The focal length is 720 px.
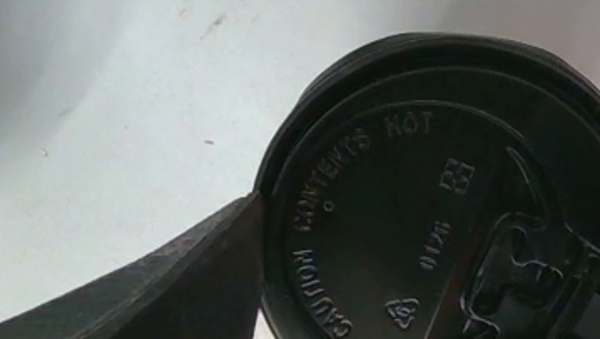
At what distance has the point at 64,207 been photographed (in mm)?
292

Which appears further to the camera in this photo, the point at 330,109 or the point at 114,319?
the point at 330,109

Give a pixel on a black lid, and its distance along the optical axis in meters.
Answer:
(455,231), 0.143 meters

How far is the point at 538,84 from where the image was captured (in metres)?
0.14

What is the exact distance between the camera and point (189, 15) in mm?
269

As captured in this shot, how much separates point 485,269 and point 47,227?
19.9 centimetres

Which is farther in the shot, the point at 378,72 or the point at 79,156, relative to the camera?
the point at 79,156

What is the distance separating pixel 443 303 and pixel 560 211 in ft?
0.10

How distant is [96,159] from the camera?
286 mm

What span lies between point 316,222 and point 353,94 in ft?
0.09

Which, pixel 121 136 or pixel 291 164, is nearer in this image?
pixel 291 164

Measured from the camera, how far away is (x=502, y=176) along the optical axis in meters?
0.14

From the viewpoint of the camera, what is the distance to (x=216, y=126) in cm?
27.4

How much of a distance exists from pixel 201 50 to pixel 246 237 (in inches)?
5.76

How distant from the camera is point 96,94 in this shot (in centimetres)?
28.1

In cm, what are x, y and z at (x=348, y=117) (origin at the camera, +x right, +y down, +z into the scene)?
(1.0, -1.0, 14.5)

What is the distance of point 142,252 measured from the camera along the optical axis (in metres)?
0.29

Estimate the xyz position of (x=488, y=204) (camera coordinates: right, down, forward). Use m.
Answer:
(0.038, 0.007, 0.141)
